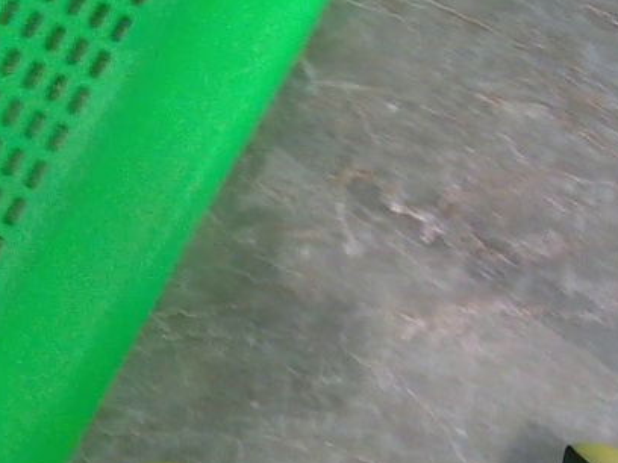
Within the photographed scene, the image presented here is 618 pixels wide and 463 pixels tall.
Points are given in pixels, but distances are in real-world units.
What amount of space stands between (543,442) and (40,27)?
198 mm

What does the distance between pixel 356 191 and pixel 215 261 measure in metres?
0.048

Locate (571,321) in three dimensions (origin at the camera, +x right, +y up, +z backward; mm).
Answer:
(90, -31, -195)

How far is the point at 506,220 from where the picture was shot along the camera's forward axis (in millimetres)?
193

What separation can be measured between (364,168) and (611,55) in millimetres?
97

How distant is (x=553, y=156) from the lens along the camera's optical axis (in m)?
0.195

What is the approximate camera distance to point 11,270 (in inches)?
6.24

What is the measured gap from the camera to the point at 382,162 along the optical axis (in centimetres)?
18.8

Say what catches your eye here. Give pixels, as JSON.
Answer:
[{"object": "green mesh basket", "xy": [38, 118]}]

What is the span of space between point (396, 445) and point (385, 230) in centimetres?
6.9

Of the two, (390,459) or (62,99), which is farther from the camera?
(390,459)

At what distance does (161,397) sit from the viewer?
0.585 feet

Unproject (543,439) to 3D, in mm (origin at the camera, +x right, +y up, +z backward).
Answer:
(79, -71, -193)

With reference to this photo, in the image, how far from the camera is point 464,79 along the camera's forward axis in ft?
0.630

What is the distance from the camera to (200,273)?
7.11 inches

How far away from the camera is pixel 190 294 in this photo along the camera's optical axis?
0.180 m
